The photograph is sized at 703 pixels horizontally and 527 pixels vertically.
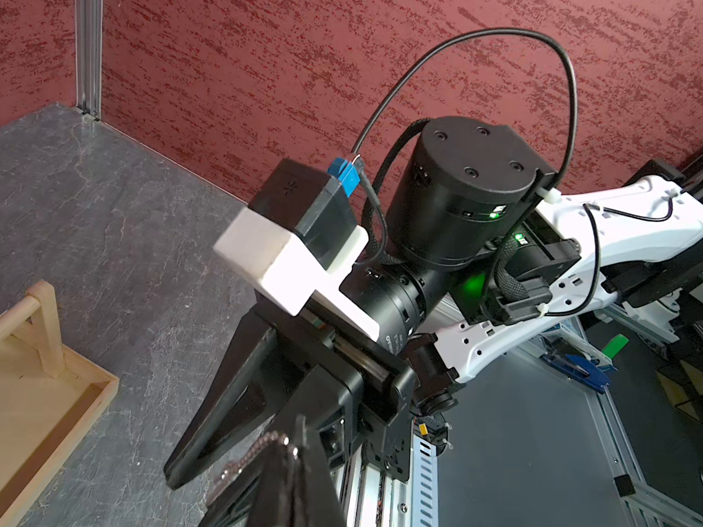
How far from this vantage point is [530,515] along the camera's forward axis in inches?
24.05

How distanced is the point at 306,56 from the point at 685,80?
54.7 centimetres

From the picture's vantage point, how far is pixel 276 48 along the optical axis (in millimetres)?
596

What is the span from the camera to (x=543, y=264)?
27.8 cm

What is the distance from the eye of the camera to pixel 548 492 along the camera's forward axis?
65.8 centimetres

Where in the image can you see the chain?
[247, 460]

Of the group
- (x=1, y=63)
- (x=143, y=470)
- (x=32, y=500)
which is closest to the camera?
(x=32, y=500)

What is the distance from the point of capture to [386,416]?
180 millimetres

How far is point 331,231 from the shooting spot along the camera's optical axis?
0.450 ft

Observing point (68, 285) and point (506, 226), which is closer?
point (506, 226)

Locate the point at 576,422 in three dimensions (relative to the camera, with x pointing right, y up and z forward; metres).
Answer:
(0.436, -0.292, 0.809)

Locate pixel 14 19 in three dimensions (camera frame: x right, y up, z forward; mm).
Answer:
(-527, 359, 465)

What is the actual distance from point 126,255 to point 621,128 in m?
0.790

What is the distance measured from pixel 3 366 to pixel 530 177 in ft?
1.727

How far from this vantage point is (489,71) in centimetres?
58.5

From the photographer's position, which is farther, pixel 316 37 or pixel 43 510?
pixel 316 37

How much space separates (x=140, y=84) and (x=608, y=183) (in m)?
0.882

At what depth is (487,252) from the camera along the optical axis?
0.780 feet
